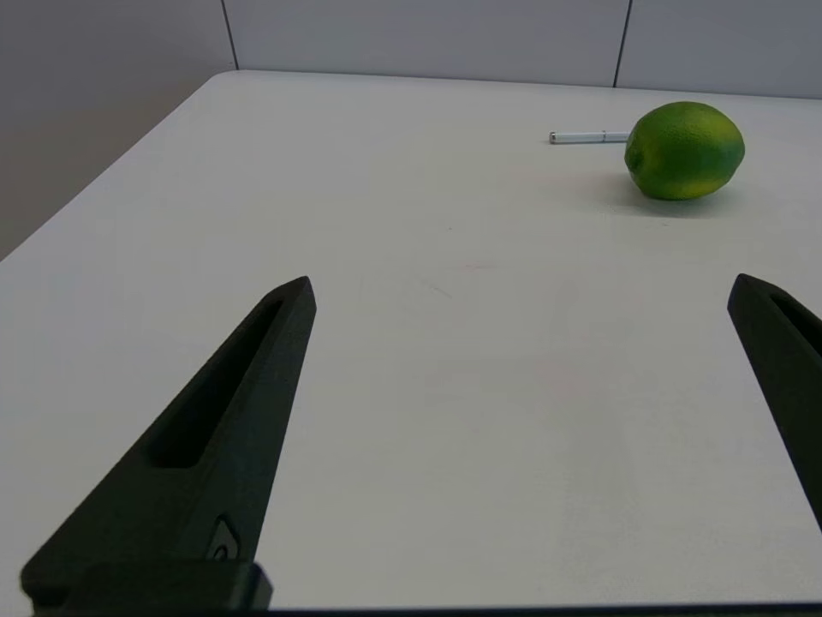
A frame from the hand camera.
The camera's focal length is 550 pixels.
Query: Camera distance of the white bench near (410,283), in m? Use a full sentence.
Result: The camera is separated from the white bench near (410,283) by 0.320 m.
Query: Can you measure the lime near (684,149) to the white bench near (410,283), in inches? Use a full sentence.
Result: Taking depth into account, the lime near (684,149) and the white bench near (410,283) are 8.0 in apart.
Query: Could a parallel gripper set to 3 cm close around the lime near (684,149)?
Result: No.
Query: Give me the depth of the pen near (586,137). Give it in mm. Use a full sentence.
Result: The estimated depth of the pen near (586,137) from the camera is 480 mm.
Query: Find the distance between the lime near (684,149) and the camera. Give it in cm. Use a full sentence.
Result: The lime near (684,149) appears at a camera distance of 36.7 cm.
